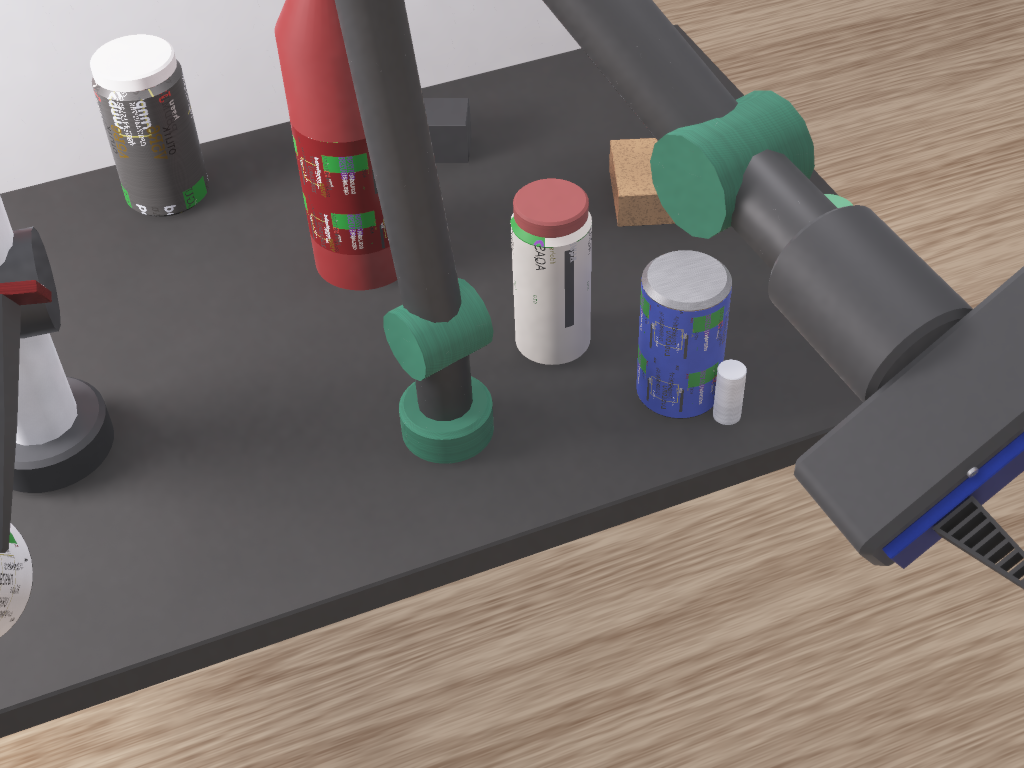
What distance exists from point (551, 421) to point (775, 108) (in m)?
0.450

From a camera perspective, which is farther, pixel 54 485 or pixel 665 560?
pixel 665 560

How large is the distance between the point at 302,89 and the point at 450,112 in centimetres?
26.7

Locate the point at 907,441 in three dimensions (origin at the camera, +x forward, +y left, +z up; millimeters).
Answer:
(566, -164, -24)

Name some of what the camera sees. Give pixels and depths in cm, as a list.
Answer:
- can (682, 332): 99.1 cm

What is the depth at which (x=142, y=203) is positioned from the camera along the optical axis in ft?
4.086

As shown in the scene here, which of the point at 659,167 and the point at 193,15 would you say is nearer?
the point at 659,167

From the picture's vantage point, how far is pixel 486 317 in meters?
0.969

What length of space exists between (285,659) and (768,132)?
4.169ft

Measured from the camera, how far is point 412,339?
94.9cm

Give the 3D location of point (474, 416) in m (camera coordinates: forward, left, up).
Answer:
(1.023, 0.028, -0.024)

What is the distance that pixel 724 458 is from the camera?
1.032 m

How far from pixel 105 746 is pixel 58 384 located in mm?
822

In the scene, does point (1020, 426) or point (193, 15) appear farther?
point (193, 15)

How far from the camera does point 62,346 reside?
114.2 centimetres

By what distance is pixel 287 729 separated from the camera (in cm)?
168.2

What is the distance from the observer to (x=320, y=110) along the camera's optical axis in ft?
3.442

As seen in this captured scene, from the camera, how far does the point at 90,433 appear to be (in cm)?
102.5
